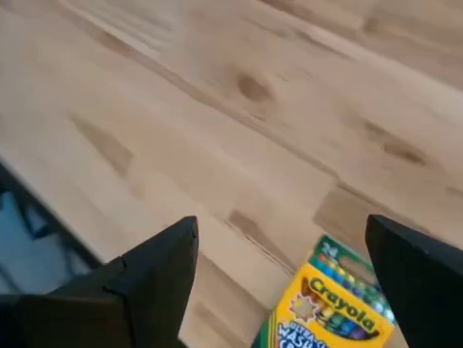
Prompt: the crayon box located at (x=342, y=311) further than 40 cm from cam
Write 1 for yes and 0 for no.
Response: 0

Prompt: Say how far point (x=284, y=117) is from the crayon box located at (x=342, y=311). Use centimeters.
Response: 15.3 cm

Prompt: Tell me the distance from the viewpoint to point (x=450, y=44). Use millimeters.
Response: 197 mm

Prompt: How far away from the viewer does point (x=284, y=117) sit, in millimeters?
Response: 257 mm

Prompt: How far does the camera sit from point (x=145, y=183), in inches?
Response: 13.2 in

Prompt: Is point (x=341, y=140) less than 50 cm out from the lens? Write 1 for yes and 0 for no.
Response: 1

